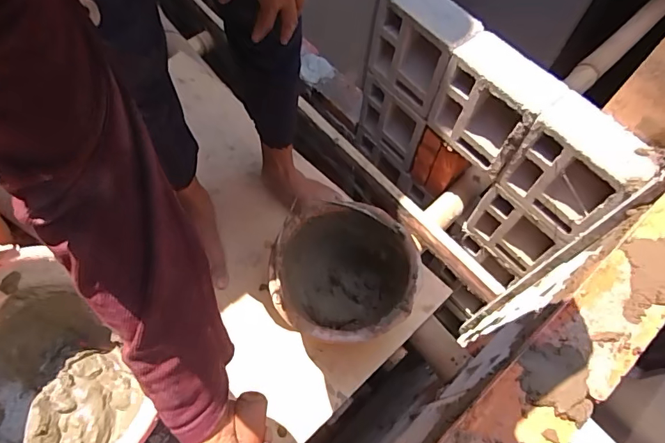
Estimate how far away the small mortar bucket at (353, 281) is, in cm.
80.6
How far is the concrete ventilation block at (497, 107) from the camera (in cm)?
92.2
